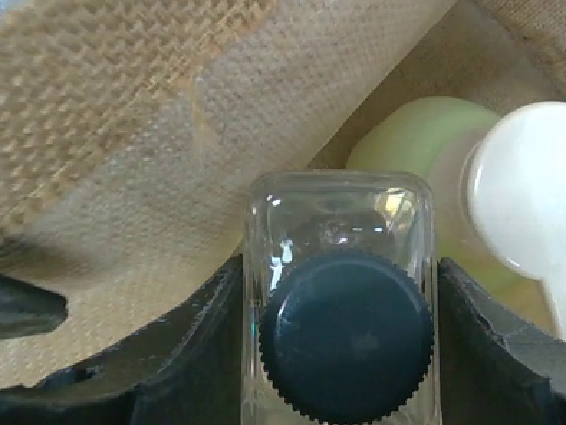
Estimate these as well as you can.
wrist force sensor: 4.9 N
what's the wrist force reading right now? 4.9 N
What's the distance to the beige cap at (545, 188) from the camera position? 5.7 inches
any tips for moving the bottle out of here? Keep a steady, moderate grip on its sides and lift it clear without snagging the woven fabric.
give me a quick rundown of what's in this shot A gripper is around a clear bottle with a dark cap, inside or next to a coarse woven bag, with a pale green container with a white top beside it.
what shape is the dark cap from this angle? It's round with a ridged edge.
